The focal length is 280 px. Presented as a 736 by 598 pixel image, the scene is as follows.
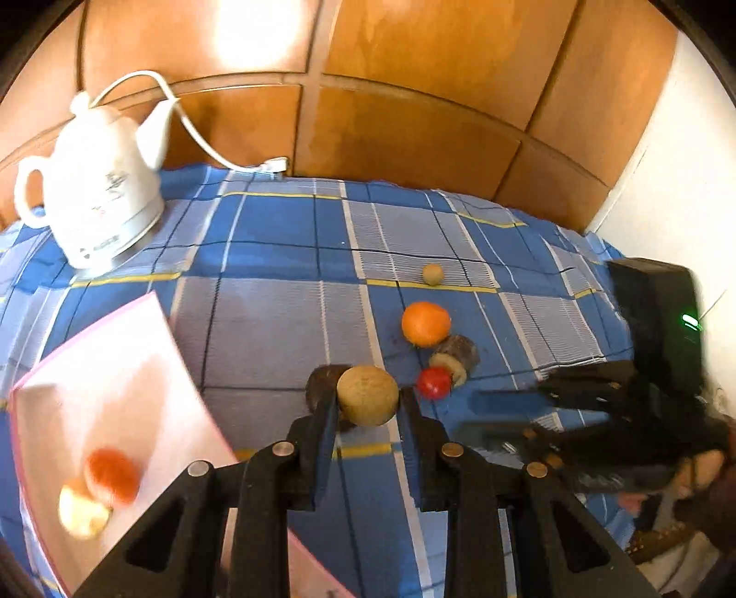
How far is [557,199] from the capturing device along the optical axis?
0.508m

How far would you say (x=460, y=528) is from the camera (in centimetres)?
4.9

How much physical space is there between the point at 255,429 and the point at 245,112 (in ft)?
1.304

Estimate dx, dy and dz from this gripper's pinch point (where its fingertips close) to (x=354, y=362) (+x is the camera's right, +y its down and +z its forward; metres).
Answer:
(-0.008, -0.003, 0.088)

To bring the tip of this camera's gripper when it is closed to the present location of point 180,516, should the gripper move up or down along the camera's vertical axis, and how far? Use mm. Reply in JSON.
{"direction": "down", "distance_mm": 18}

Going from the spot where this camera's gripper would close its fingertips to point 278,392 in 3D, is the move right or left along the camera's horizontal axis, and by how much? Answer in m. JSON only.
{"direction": "left", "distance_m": 0.061}

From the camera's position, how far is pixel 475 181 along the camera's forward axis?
18.09 inches

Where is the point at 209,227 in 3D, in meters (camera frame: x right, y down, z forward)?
(-0.176, -0.105, 0.272)

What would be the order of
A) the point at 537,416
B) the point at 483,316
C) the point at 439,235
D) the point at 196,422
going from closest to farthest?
the point at 196,422 → the point at 537,416 → the point at 483,316 → the point at 439,235

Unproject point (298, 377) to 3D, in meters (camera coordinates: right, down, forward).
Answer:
(-0.049, 0.041, 0.199)

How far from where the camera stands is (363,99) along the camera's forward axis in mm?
313

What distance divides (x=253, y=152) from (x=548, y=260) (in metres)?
0.499

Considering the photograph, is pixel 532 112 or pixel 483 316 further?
pixel 532 112

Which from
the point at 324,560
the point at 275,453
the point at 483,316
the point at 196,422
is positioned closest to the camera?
the point at 275,453

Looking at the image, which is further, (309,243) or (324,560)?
(309,243)

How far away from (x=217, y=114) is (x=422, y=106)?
0.990 feet

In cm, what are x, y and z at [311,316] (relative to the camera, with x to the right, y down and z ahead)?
(-4.6, -0.4, 23.4)

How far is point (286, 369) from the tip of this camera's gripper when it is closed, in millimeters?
91

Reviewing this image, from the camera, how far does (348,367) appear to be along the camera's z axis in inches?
7.47

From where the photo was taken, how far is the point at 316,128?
0.340 meters

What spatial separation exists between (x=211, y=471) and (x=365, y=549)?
0.418 feet

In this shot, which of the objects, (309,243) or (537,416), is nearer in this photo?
(537,416)

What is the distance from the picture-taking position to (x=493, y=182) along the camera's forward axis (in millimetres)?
462

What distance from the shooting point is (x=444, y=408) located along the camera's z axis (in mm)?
212

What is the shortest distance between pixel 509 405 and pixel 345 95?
0.419 metres

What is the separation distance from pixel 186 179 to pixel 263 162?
126 mm

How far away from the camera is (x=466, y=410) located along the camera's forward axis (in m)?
0.215
